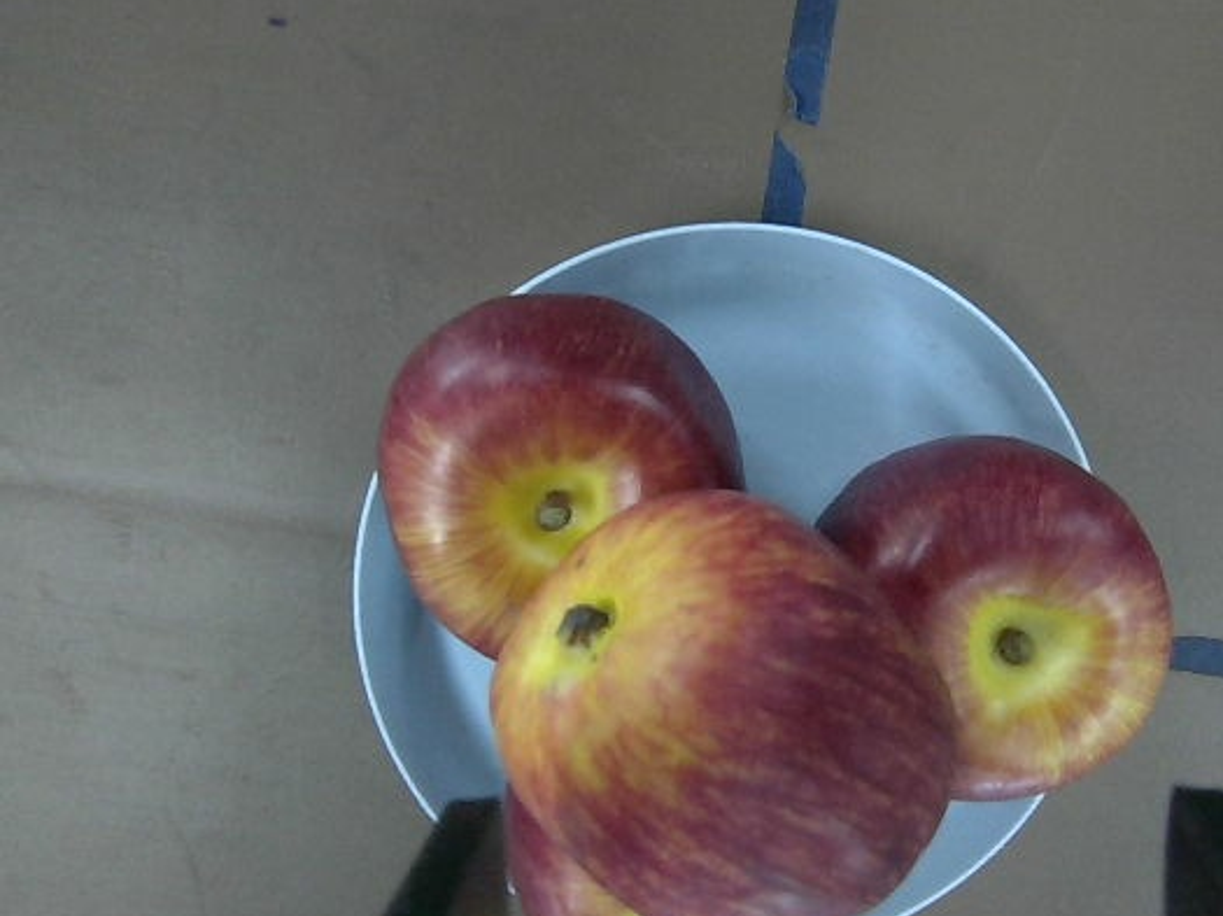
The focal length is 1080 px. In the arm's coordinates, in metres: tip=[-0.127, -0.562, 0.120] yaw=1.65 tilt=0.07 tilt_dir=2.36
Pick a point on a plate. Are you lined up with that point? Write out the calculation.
Plate: pixel (842, 353)
Going straight down, the gripper lands at: (830, 821)
Offset right in the picture ≈ 0.017 m
Offset up in the picture ≈ 0.070 m
Picture right, in the arm's axes = (cos(yaw), sin(yaw)) = (cos(1.65), sin(1.65)) = (-0.079, 0.997)
Picture up, in the arm's axes = (-sin(yaw), cos(yaw)) = (-0.997, -0.079)
Move = offset right × picture right + offset up × picture up = 0.017 × (-0.079, 0.997) + 0.070 × (-0.997, -0.079) = (-0.071, 0.011) m
Goal = tip + move = (-0.127, -0.562) + (-0.071, 0.011) = (-0.198, -0.551) m
Length of the move = √((-0.071)² + 0.011²) = 0.072 m
Lined up (within 0.02 m)? 0.072 ≥ 0.02, so no
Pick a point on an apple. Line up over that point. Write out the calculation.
Apple: pixel (1007, 555)
Going straight down, the gripper lands at: (830, 821)
Offset right in the picture ≈ 0.040 m
Offset up in the picture ≈ 0.029 m
Picture right, in the arm's axes = (cos(yaw), sin(yaw)) = (cos(1.65), sin(1.65)) = (-0.079, 0.997)
Picture up, in the arm's axes = (-sin(yaw), cos(yaw)) = (-0.997, -0.079)
Move = offset right × picture right + offset up × picture up = 0.040 × (-0.079, 0.997) + 0.029 × (-0.997, -0.079) = (-0.032, 0.038) m
Goal = tip + move = (-0.127, -0.562) + (-0.032, 0.038) = (-0.159, -0.524) m
Length of the move = √((-0.032)² + 0.038²) = 0.050 m
Lined up to begin with (within 0.02 m)? 0.050 ≥ 0.02, so no
